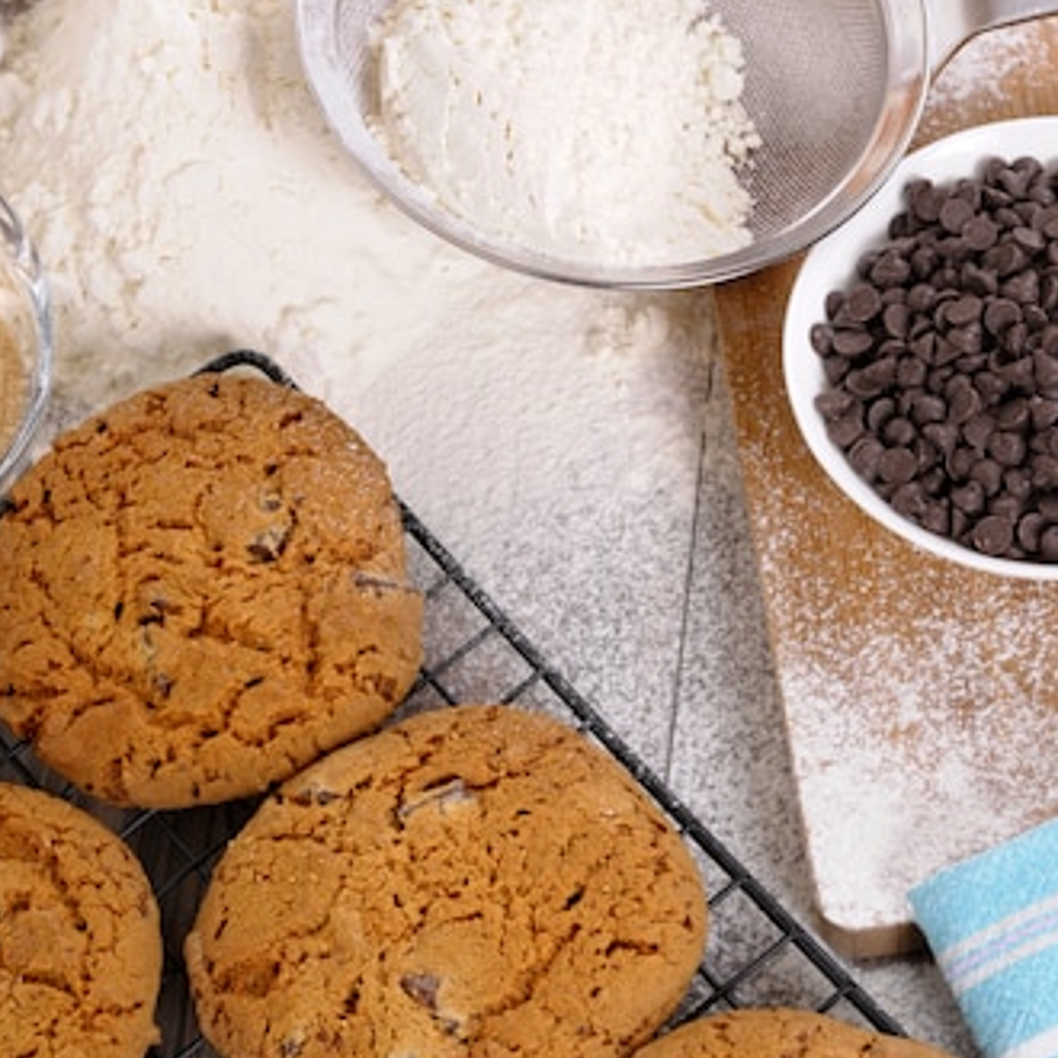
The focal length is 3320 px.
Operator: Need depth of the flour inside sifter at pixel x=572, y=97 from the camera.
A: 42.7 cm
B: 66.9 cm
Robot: B
